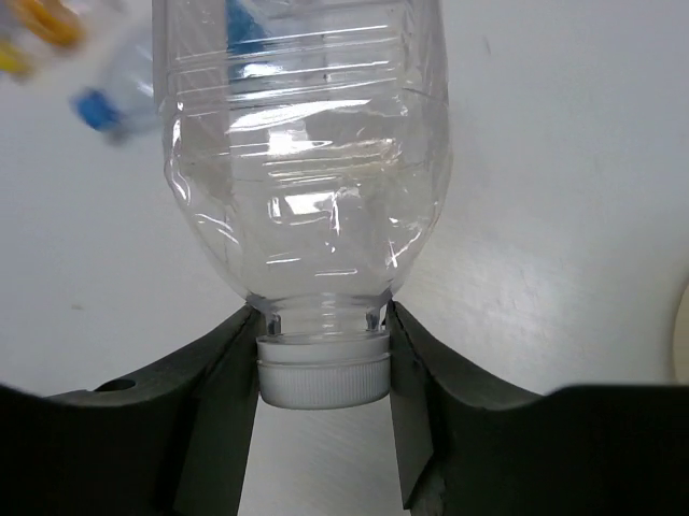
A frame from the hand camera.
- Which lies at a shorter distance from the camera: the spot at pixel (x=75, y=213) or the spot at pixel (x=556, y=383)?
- The spot at pixel (x=556, y=383), it seems.
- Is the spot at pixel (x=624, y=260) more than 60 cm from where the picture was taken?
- No.
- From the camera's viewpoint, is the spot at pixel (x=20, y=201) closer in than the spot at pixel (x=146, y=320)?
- No.
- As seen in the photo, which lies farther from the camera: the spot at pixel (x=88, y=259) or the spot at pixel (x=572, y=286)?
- the spot at pixel (x=88, y=259)
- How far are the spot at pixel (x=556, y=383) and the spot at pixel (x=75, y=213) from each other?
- That's roughly 41.3 cm.
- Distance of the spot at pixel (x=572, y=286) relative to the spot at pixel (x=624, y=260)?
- ~3.5 cm
